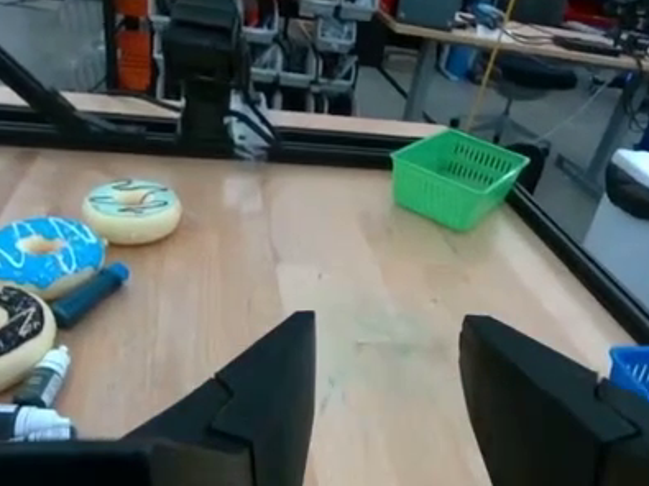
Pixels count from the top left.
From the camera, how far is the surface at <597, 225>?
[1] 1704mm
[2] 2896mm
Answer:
1
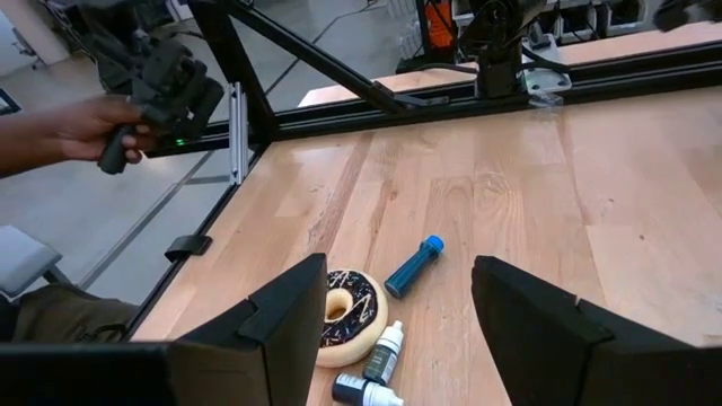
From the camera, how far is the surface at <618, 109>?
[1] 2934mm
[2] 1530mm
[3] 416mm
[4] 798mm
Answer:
3
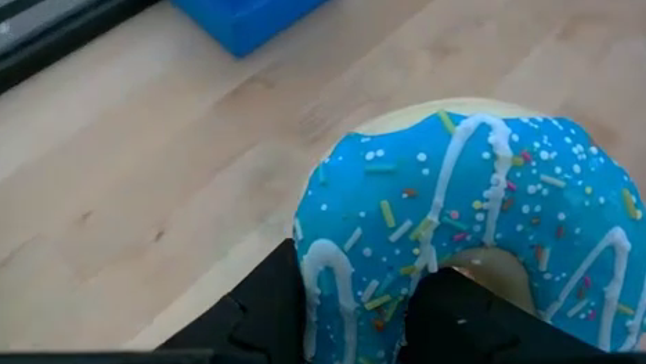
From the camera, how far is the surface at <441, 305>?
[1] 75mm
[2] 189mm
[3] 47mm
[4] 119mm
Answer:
1
